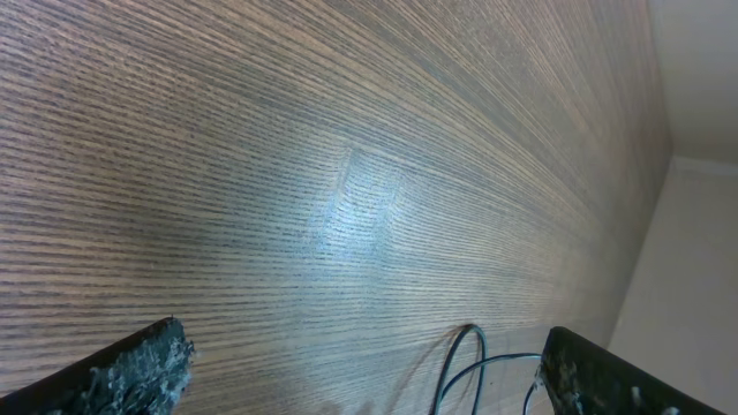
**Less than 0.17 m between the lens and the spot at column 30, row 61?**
yes

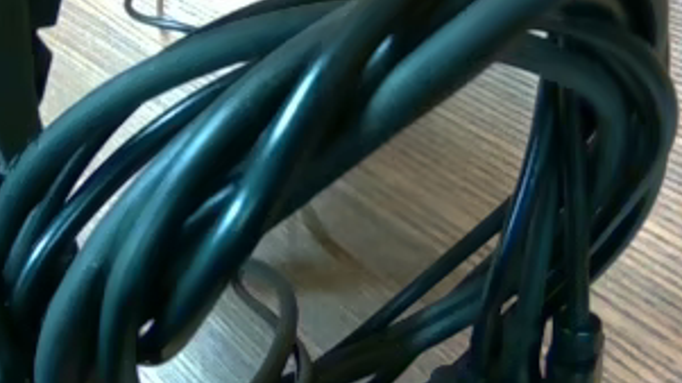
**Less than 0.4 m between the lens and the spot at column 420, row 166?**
yes

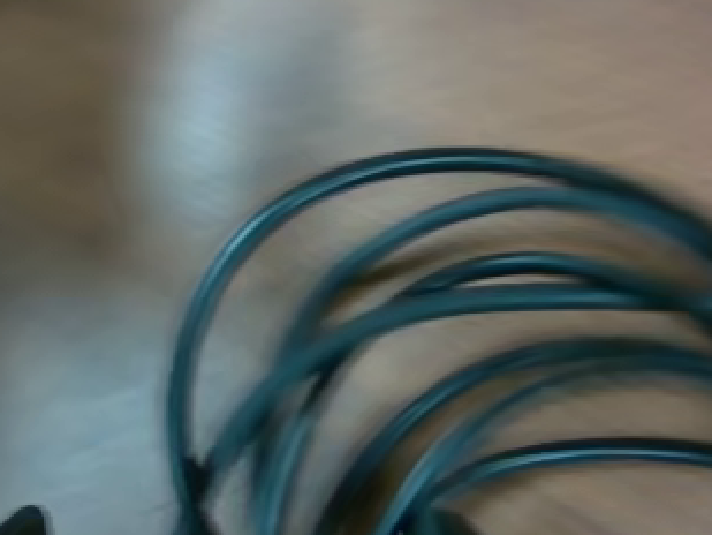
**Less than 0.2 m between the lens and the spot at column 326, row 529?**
yes

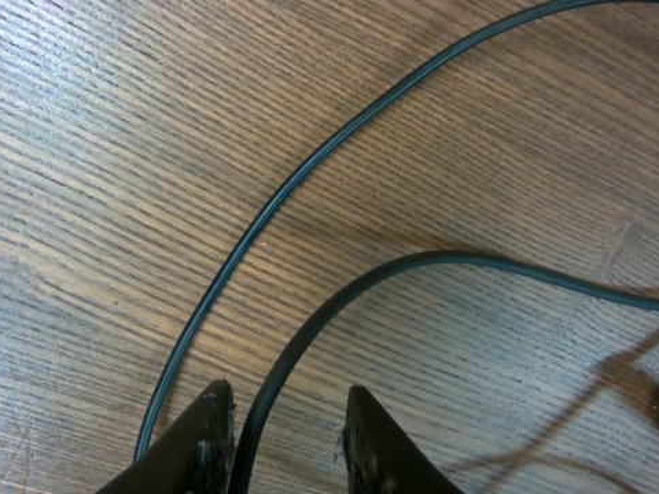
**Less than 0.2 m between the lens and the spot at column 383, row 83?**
yes

